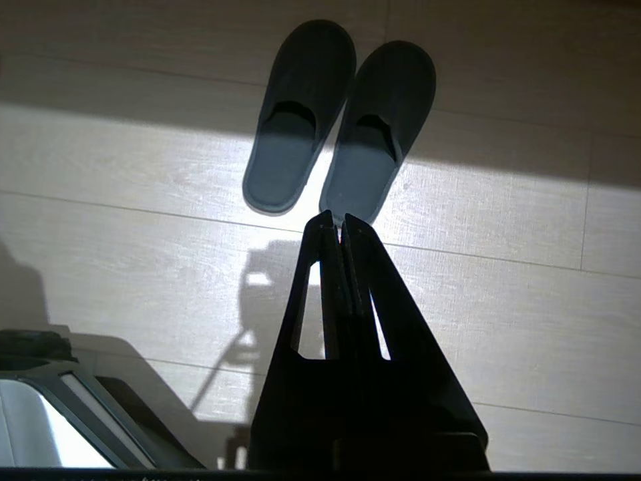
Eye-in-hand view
the spot at 460,325 camera distance = 0.588 m
the spot at 155,403 camera distance = 0.564 m
the slippers at 362,109 camera distance = 0.565 m
the spot at 385,198 camera distance = 0.576 m
the spot at 636,273 camera distance = 0.605 m
the spot at 272,170 camera distance = 0.575 m
the spot at 218,276 z distance from camera = 0.579 m
